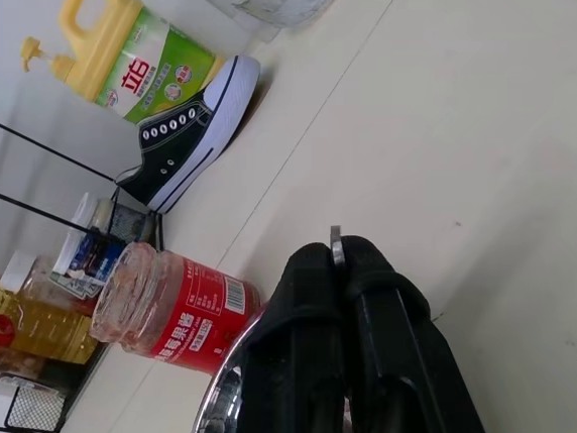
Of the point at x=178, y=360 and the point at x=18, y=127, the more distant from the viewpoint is the point at x=18, y=127.
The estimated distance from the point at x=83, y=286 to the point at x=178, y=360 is 38.5 cm.
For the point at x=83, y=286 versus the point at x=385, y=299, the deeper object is the point at x=83, y=286.
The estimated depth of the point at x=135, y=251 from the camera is 21.1 cm.
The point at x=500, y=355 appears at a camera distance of 11.1 cm.
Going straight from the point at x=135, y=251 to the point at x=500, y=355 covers 17.4 cm.
